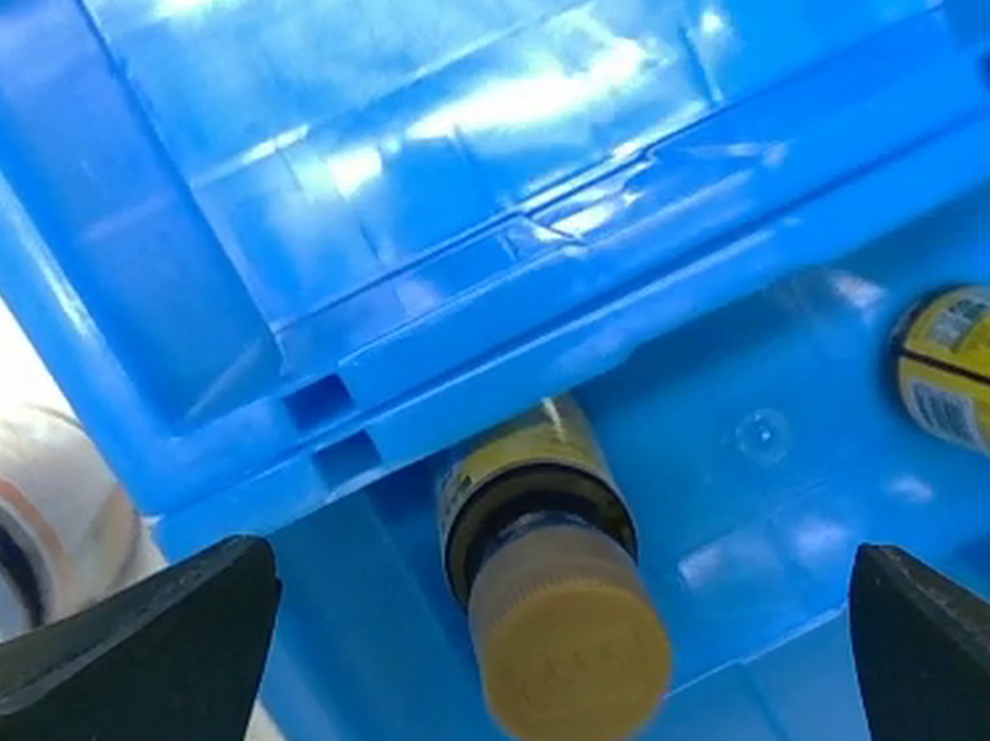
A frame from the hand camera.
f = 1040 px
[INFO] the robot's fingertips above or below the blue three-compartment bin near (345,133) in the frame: Below
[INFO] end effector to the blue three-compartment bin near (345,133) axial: 6.0 inches
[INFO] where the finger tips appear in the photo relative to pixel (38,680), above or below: Above
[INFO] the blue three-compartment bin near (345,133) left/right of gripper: Left
